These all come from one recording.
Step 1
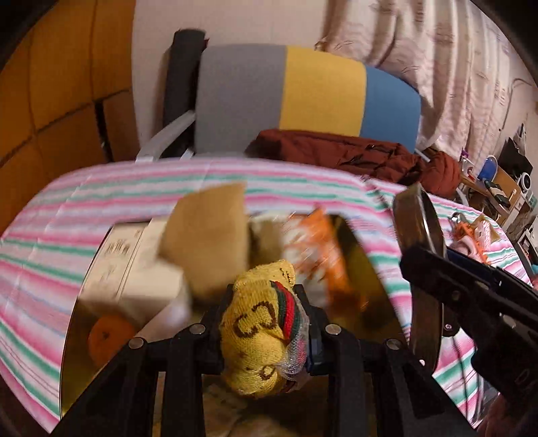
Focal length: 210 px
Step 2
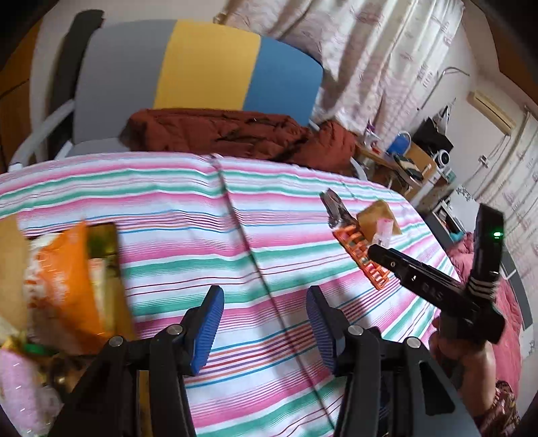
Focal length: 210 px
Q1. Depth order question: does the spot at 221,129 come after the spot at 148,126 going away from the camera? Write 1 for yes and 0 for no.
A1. 1

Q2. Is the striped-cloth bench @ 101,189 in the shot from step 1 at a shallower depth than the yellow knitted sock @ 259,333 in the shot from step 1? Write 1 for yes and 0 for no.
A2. 0

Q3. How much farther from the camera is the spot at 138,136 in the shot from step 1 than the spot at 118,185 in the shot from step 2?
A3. 811 mm

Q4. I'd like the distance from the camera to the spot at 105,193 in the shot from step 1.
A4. 307 mm

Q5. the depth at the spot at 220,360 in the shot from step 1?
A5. 65 mm

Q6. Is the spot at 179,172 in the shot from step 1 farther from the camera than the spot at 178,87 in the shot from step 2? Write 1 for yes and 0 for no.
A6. 0

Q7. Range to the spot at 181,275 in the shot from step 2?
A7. 204 mm

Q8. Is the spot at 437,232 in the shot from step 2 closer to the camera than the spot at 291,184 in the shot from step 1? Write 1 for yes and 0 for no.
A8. 0

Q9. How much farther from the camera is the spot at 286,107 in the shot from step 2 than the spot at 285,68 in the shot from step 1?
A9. 180 mm

